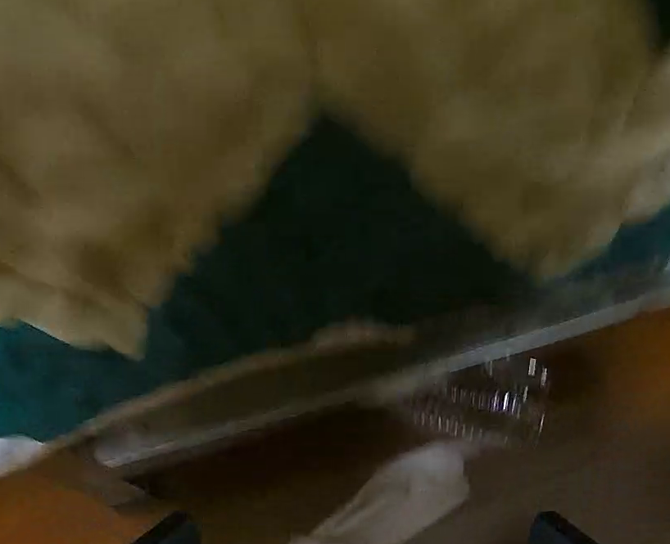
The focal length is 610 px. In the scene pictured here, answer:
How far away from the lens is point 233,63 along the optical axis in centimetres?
10.9

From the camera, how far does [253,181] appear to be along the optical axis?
139 mm

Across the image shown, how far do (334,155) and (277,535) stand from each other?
1.041 ft

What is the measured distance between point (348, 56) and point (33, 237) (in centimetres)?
8.2

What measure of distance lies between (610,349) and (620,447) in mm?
76

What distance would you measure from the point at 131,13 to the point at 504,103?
8.4 centimetres

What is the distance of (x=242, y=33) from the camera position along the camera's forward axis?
0.340 ft

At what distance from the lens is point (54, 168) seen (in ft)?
0.379

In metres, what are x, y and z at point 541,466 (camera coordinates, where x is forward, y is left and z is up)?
(0.398, -0.146, -0.134)

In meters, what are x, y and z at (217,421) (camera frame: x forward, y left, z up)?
(0.316, 0.063, -0.079)

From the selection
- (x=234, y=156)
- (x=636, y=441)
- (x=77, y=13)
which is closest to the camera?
(x=77, y=13)

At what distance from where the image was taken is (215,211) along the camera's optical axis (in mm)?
145

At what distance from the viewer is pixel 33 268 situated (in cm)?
14.3

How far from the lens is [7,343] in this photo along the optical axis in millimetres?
161

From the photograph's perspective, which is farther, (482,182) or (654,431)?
(654,431)

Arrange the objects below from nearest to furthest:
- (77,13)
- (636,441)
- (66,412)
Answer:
(77,13)
(66,412)
(636,441)

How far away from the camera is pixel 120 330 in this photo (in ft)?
0.582

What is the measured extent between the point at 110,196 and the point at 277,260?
0.175 ft

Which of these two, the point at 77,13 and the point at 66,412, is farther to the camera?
the point at 66,412

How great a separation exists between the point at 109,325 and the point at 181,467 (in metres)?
0.270

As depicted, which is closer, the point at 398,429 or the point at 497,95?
the point at 497,95

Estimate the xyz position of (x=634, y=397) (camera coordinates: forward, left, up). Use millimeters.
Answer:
(418, -227, -89)

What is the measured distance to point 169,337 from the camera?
0.187 metres
